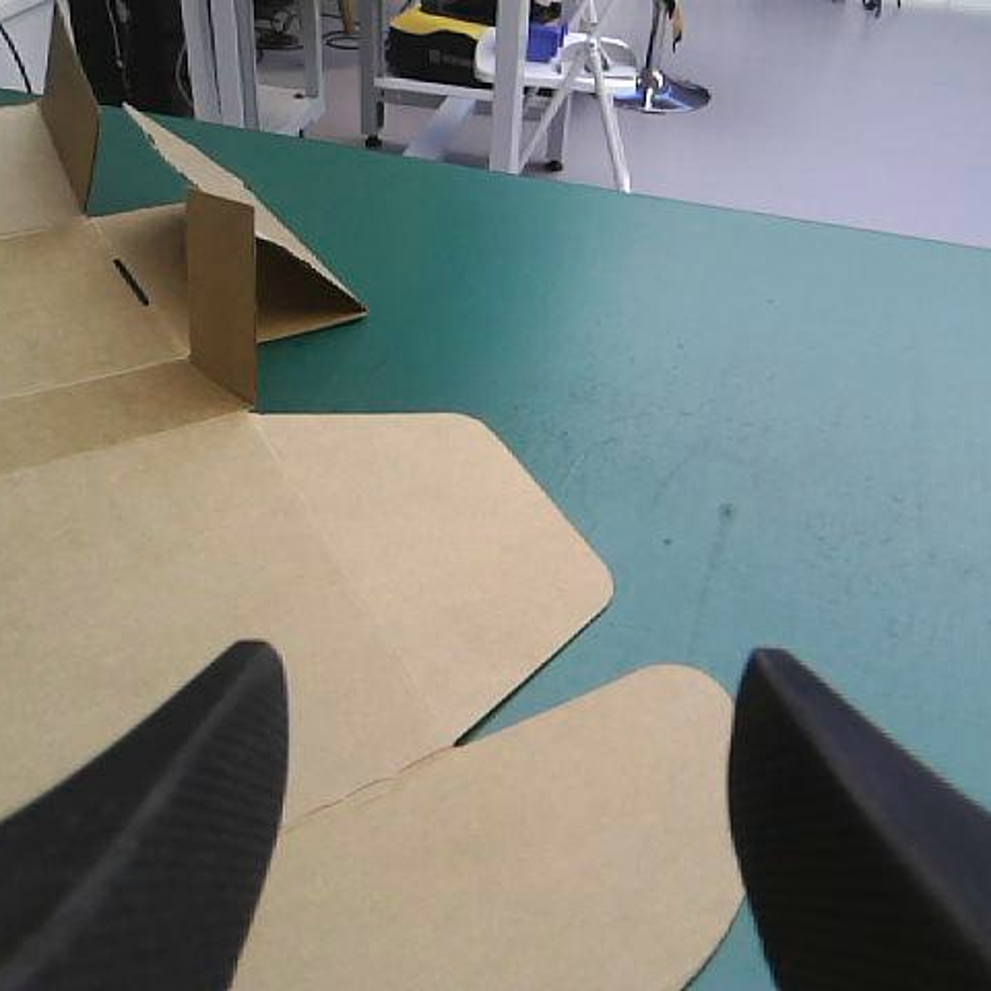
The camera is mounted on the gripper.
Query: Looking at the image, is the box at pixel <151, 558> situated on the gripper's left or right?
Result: Left.
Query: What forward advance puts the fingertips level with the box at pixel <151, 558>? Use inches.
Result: 10.0 inches.
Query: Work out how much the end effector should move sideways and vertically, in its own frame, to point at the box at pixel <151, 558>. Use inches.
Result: 5.4 inches to the left and 4.2 inches down.
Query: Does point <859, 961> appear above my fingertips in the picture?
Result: No.
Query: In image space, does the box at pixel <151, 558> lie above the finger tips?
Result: Yes.
